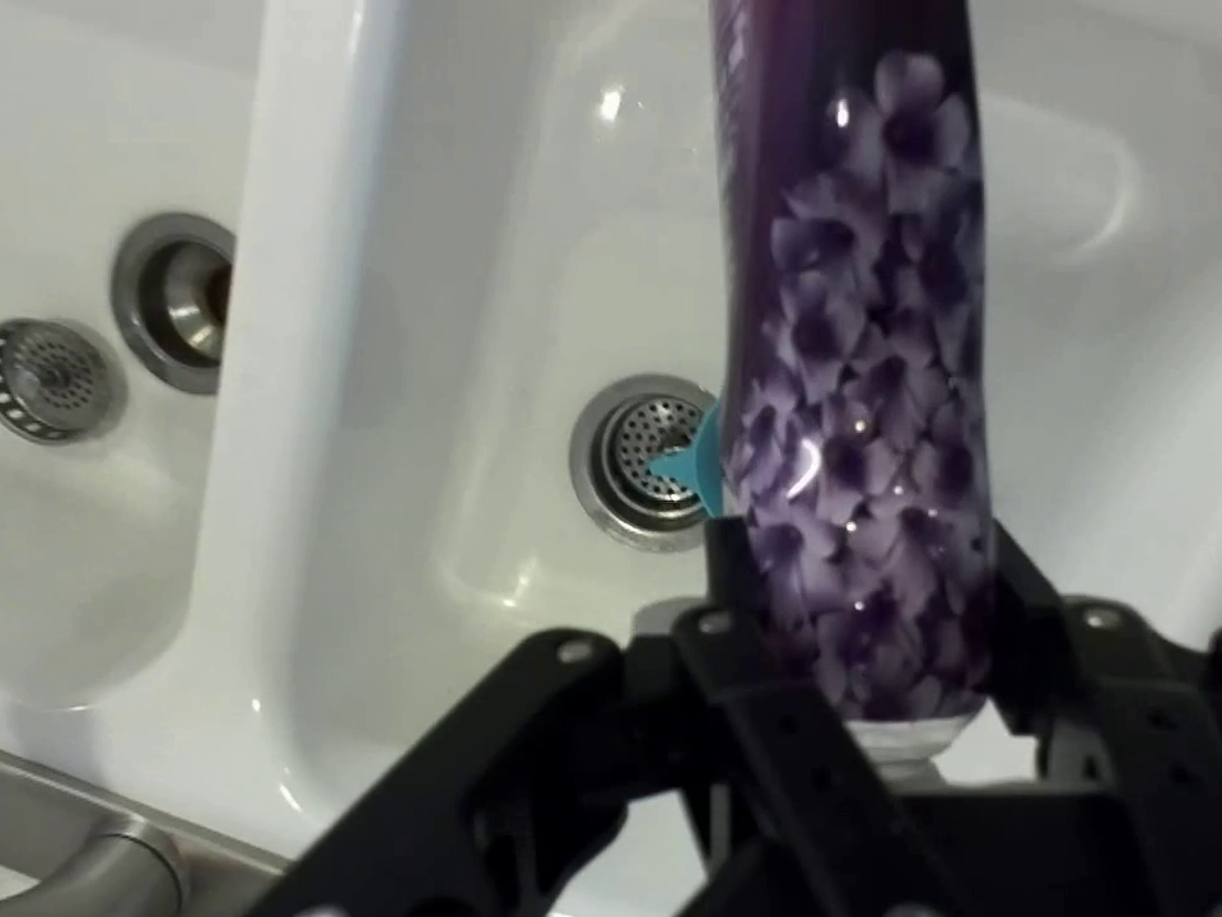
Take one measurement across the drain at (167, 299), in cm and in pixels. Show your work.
Real size ≈ 10.5 cm
Opposite edges: (158, 379), (178, 213)
Apparent size = √((178 - 158)² + (379 - 213)²) = 167 px
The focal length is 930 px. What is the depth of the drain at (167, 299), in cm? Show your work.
Depth = focal length · real size / apparent size = 930 · 10.5 / 167 = 58.5 cm
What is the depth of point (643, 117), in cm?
50.5
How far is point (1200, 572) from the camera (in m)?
0.34
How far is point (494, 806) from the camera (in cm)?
9.3
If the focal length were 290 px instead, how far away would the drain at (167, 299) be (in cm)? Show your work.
Depth = focal length · real size / apparent size = 290 · 10.5 / 167 = 18.2 cm
